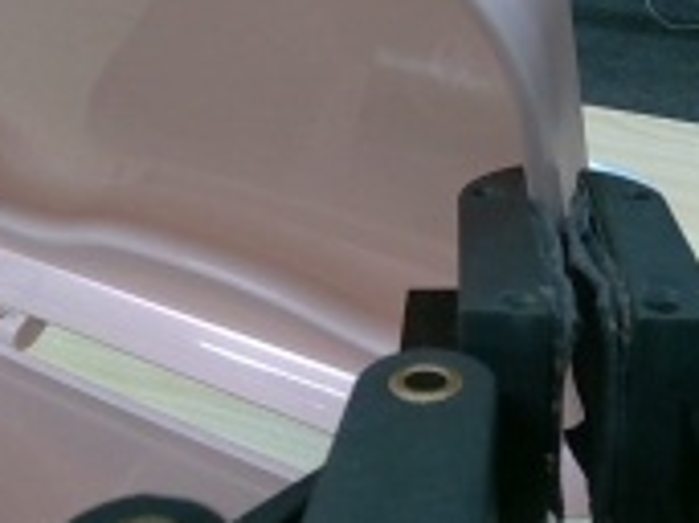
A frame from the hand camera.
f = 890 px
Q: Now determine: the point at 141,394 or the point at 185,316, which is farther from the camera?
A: point at 141,394
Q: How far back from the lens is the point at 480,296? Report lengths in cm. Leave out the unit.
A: 8.1
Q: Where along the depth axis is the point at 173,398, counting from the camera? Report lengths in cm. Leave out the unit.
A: 41.0
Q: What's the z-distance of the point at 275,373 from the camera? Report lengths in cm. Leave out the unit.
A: 22.9
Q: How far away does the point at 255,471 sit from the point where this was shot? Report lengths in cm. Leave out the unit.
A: 22.6
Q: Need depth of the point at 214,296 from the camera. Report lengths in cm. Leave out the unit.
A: 24.0
